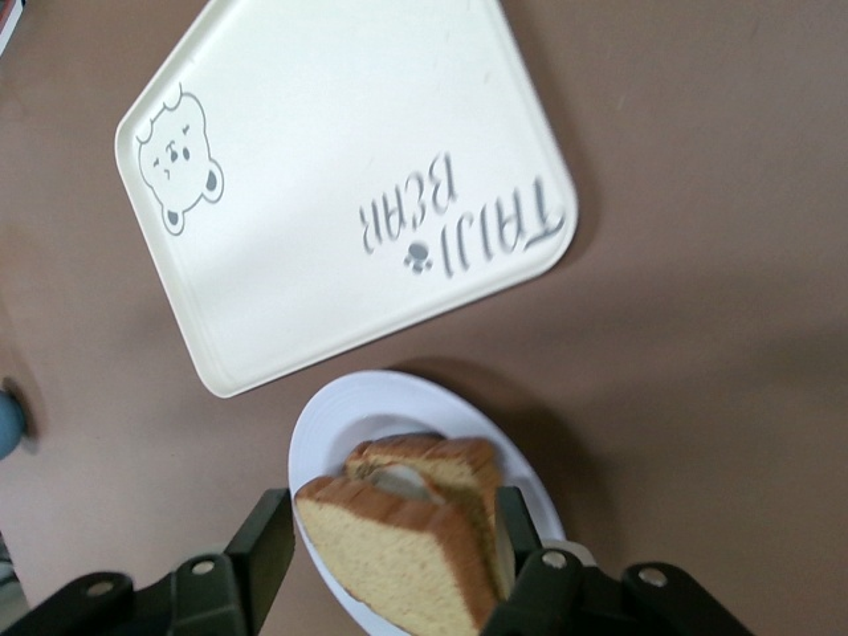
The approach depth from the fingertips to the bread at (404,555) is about 10.0cm.
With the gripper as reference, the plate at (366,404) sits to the left.
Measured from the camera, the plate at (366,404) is 33.8cm away.
